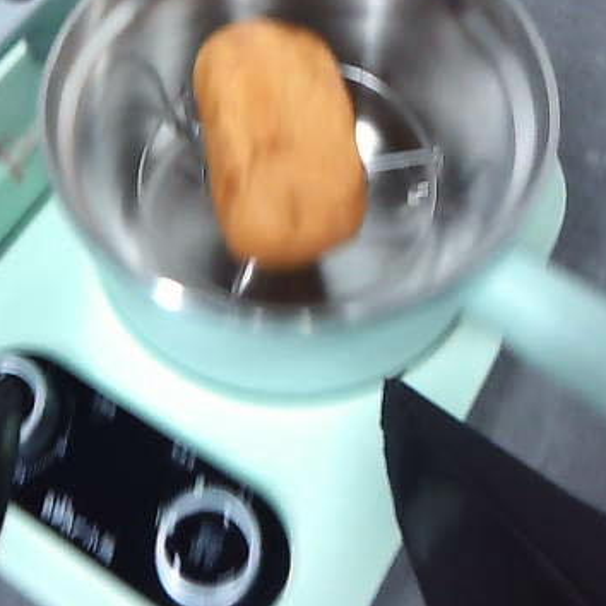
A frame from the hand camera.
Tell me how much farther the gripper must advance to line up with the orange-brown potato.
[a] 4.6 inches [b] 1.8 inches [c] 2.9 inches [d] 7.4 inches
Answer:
[a]
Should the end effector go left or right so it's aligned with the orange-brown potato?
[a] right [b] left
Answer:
[a]
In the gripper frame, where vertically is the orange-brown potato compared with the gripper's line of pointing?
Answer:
0.1 inches up
